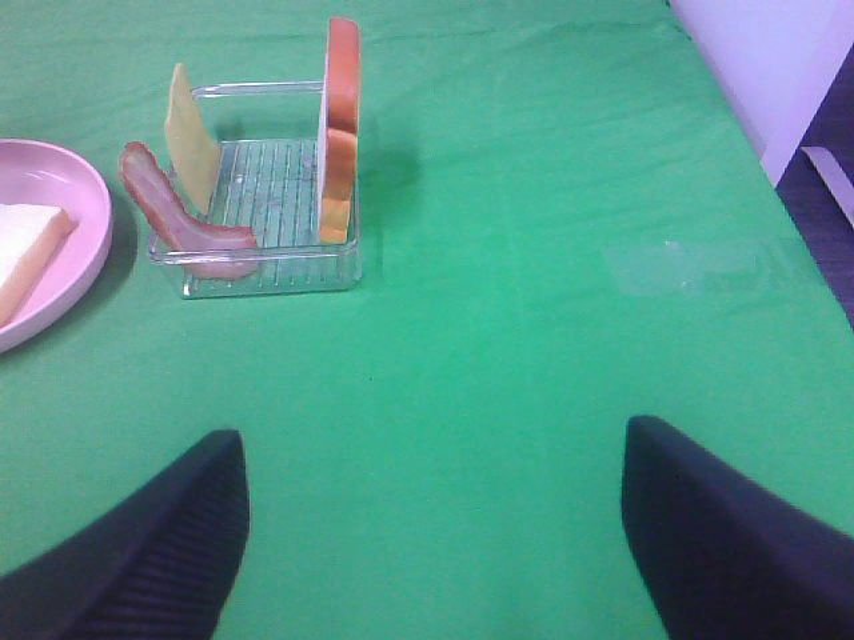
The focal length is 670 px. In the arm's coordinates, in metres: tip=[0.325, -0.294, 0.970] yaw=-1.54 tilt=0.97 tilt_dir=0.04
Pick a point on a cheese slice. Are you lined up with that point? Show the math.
Cheese slice: pixel (34, 230)
Going straight down, the gripper lands: below the image
Offset right in the image ≈ -0.266 m
Offset up in the image ≈ 0.263 m
Image right, in the arm's axes = (cos(yaw), sin(yaw)) = (cos(-1.54), sin(-1.54)) = (0.031, -1.000)
Image up, in the arm's axes = (-sin(yaw), cos(yaw)) = (1.000, 0.031)
Move = offset right * image right + offset up * image up = -0.266 * (0.031, -1.000) + 0.263 * (1.000, 0.031) = (0.255, 0.274) m
New position = tip + move = (0.325, -0.294) + (0.255, 0.274) = (0.580, -0.020) m
Length of the move = sqrt(0.255^2 + 0.274^2) = 0.374 m
Lined up (within 0.02 m)? 0.374 >= 0.02, so no
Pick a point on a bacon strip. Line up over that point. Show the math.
Bacon strip: pixel (182, 232)
Going straight down, the gripper lands: below the image
Offset right in the image ≈ -0.158 m
Offset up in the image ≈ 0.251 m
Image right, in the arm's axes = (cos(yaw), sin(yaw)) = (cos(-1.54), sin(-1.54)) = (0.031, -1.000)
Image up, in the arm's axes = (-sin(yaw), cos(yaw)) = (1.000, 0.031)
Move = offset right * image right + offset up * image up = -0.158 * (0.031, -1.000) + 0.251 * (1.000, 0.031) = (0.246, 0.166) m
New position = tip + move = (0.325, -0.294) + (0.246, 0.166) = (0.571, -0.128) m
Length of the move = sqrt(0.246^2 + 0.166^2) = 0.297 m
Lined up already (within 0.02 m)? 0.297 >= 0.02, so no
